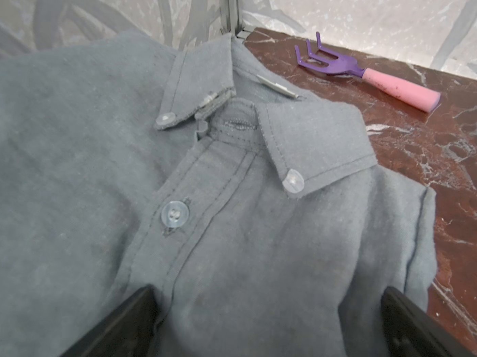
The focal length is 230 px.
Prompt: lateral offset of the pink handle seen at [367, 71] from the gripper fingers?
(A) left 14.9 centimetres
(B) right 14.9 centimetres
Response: B

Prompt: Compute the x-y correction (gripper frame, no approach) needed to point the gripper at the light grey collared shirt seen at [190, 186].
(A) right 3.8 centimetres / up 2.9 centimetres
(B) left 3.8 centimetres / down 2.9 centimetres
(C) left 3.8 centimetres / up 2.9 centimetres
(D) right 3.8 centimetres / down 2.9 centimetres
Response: C

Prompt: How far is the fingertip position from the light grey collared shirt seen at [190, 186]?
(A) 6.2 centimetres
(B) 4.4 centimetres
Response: A

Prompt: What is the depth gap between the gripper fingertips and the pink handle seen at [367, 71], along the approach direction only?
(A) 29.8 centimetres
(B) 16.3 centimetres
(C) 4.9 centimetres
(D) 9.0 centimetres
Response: A

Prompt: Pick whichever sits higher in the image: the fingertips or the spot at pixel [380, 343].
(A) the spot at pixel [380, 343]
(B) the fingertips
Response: B

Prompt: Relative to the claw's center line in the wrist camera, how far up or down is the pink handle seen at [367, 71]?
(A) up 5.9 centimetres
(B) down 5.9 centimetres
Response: A

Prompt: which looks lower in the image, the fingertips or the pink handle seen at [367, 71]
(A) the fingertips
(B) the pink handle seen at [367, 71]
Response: A

